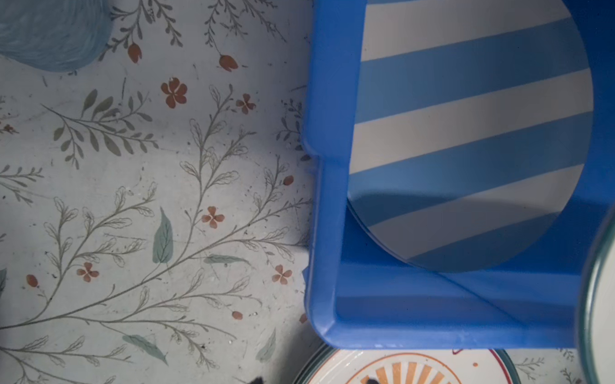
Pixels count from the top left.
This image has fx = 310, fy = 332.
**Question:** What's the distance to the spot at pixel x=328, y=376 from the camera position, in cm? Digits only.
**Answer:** 21.2

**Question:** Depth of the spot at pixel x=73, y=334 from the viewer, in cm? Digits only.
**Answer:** 20.0

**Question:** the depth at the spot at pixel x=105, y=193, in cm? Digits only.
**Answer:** 20.2

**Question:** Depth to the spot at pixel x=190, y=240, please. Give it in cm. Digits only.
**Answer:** 21.1

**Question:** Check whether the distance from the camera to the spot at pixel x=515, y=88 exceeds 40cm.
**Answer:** no

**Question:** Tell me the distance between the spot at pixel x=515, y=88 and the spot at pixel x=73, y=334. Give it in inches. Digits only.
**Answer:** 13.5

